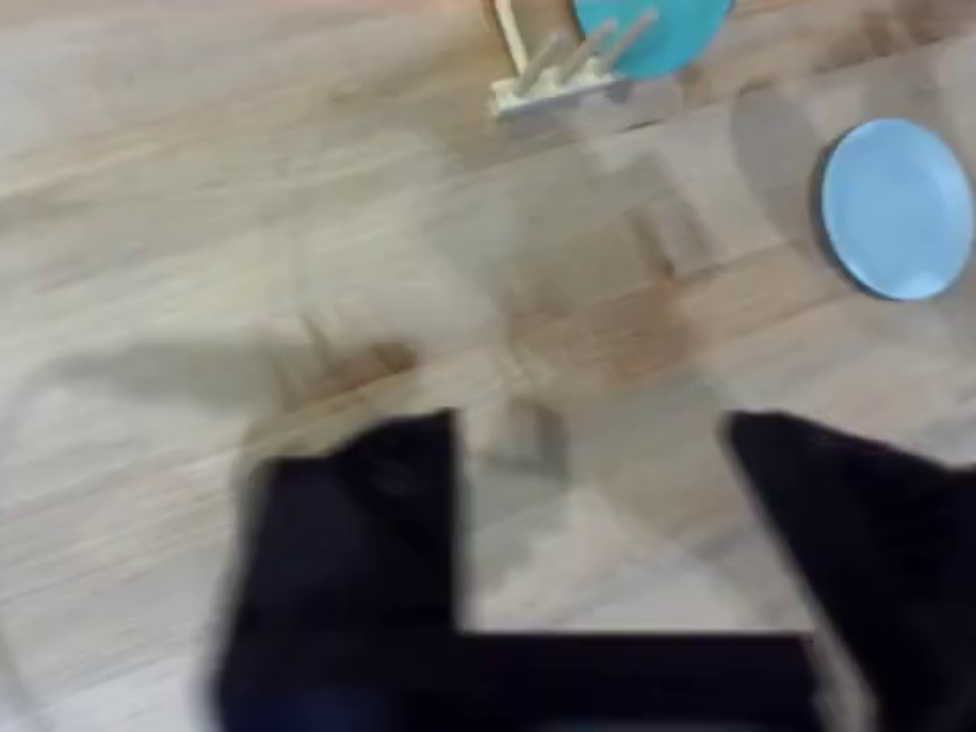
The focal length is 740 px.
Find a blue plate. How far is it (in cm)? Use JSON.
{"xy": [899, 204], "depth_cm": 46.5}
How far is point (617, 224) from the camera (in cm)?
42.4
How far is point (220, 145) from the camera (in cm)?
37.4
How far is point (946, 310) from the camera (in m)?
0.476
